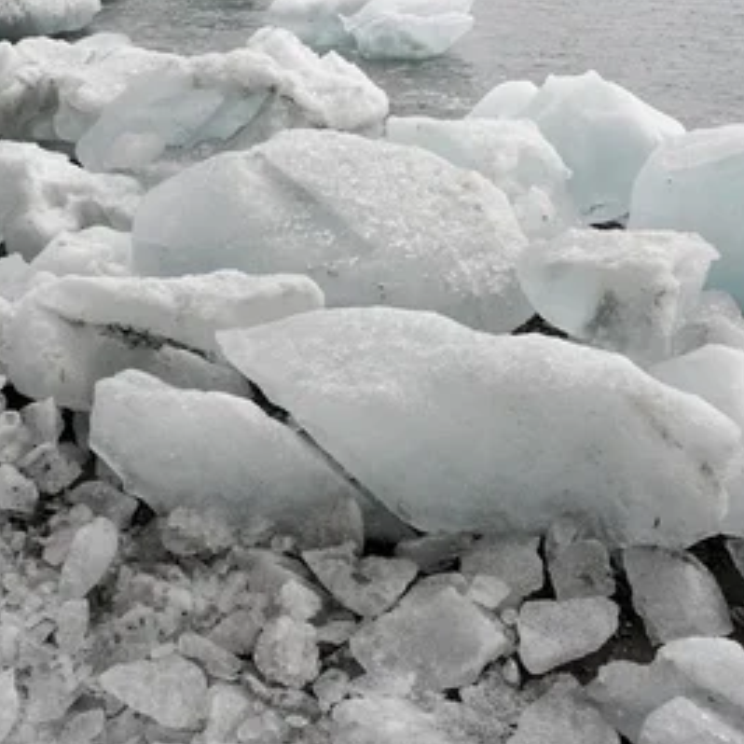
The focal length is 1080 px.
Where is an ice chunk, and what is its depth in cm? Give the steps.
Location: (496, 423)
Edges: (227, 356), (720, 485)
Size in pixels = √((720 - 227)² + (485 - 356)²) = 510 px
True size ≈ 104.5 cm
Depth = focal length · true size / size in pixels = 1080 · 104.5 / 510 = 221.3 cm
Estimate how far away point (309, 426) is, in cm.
228.0
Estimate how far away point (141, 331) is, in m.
2.702
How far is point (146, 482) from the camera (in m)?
2.309
